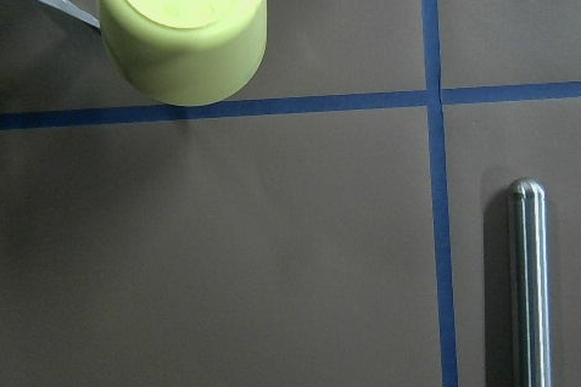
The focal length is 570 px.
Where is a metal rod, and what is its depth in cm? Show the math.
Position in the image: (526, 196)
Opposite edges: (515, 314), (548, 313)
Apparent size = sqrt((548 - 515)^2 + (314 - 313)^2) = 33 px
Actual size: about 2.0 cm
Depth = focal length * actual size / apparent size = 570 * 2.0 / 33 = 34.5 cm
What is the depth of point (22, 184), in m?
0.347
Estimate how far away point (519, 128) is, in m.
0.357
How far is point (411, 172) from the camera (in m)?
0.355
